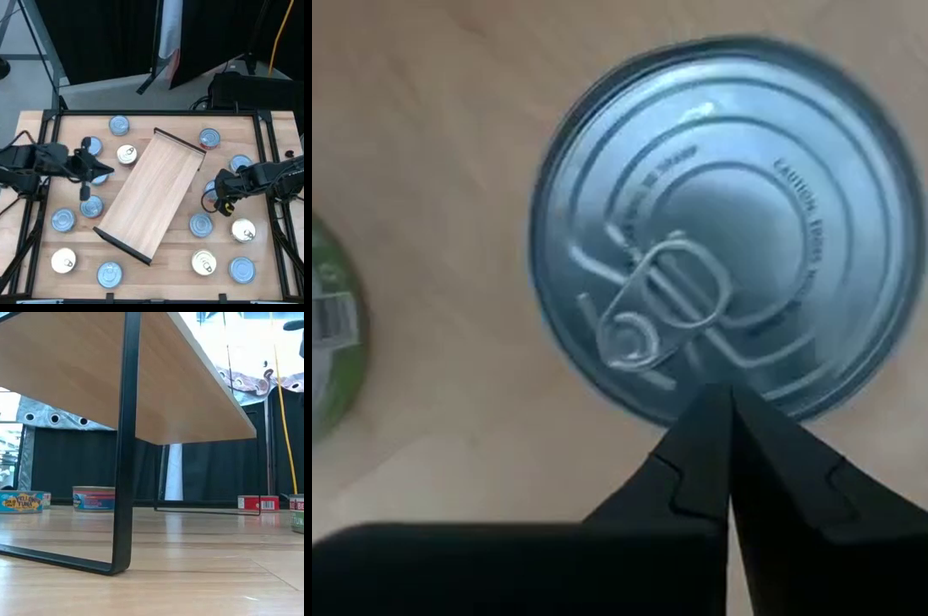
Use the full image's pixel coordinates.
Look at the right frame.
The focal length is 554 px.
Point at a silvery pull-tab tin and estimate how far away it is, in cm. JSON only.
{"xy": [726, 230], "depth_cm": 14.2}
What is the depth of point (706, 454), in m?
0.074
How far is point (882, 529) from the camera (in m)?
0.056
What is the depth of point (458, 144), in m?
0.147
